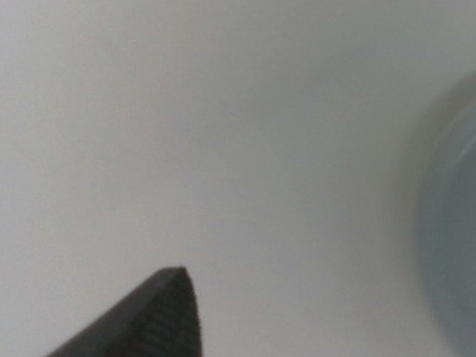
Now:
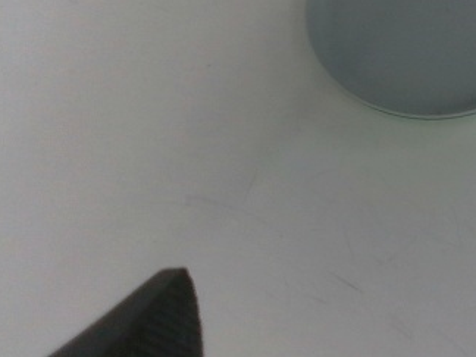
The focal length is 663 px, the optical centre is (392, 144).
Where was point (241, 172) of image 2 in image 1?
out of view
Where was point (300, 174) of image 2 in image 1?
out of view
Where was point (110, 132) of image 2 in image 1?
[101, 252]
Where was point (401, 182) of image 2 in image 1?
out of view
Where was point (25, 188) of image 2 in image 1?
out of view
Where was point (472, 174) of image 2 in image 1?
out of view
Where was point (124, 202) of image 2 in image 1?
out of view
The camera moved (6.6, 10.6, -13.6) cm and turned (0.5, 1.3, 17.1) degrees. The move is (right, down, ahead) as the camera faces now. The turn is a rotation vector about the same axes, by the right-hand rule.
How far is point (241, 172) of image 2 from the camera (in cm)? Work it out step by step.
In image 1: out of view, so can't triangulate
Depth ≈ 43.4 cm
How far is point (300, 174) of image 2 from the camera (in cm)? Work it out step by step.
In image 1: out of view, so can't triangulate
Depth ≈ 42.7 cm
